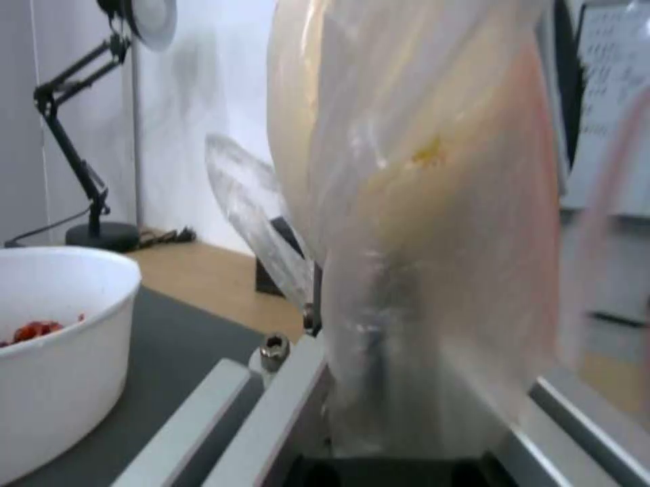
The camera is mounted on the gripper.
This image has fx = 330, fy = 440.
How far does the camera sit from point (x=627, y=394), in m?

0.479 m

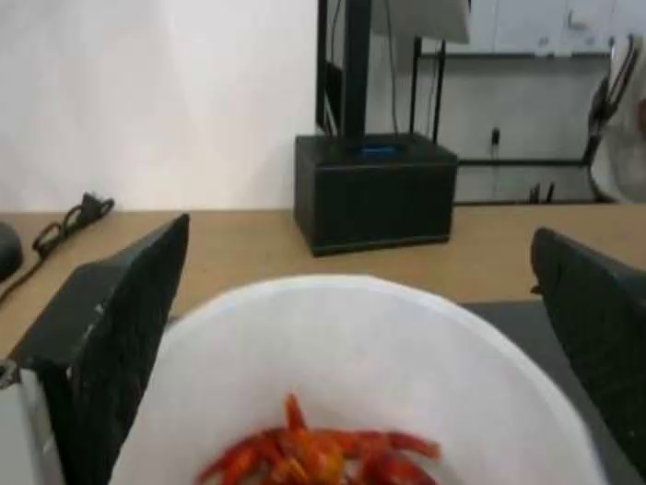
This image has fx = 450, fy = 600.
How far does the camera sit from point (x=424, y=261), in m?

0.565 m

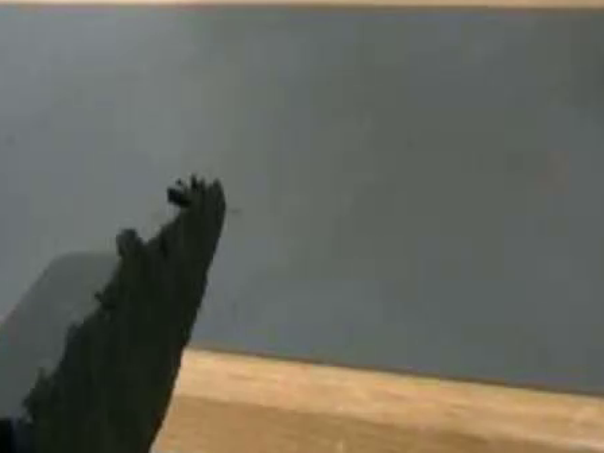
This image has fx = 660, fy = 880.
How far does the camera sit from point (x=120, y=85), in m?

0.476 m

